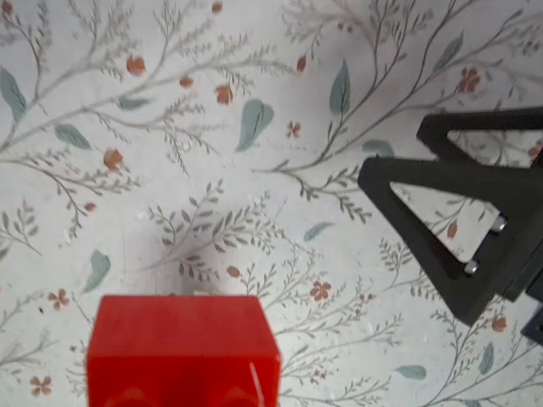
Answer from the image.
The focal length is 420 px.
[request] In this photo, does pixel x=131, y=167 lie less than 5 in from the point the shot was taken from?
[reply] Nope.
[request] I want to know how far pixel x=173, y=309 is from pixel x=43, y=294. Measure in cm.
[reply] 19.6 cm.
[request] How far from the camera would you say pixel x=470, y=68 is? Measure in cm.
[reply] 30.4 cm.
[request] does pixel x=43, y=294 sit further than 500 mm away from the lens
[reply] Nope.
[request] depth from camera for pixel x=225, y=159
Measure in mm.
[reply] 260 mm.
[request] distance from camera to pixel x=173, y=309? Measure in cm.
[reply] 7.9 cm.
